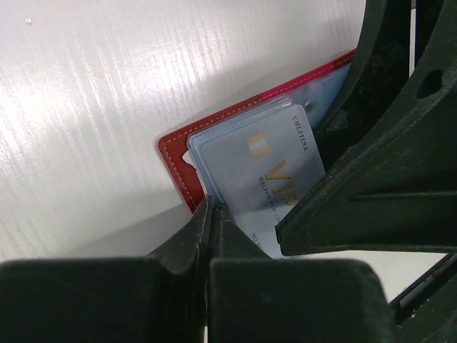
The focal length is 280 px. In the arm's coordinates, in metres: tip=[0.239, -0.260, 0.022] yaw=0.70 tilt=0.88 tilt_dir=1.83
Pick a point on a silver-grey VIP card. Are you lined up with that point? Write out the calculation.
Silver-grey VIP card: at (264, 164)
Spot straight below the gripper: (212, 207)
Error right in the picture ≈ 0.019 m
Error up in the picture ≈ 0.024 m
Picture right, in the arm's axes = (cos(yaw), sin(yaw)) = (cos(0.70), sin(0.70)) = (0.765, 0.644)
Picture up, in the arm's axes = (-sin(yaw), cos(yaw)) = (-0.644, 0.765)
Move = error right × picture right + error up × picture up = 0.019 × (0.765, 0.644) + 0.024 × (-0.644, 0.765) = (-0.001, 0.031) m
New position = tip + move = (0.239, -0.260) + (-0.001, 0.031) = (0.238, -0.229) m
Length of the move = √((-0.001)² + 0.031²) = 0.031 m
Lined up (within 0.02 m)? 0.031 ≥ 0.02, so no
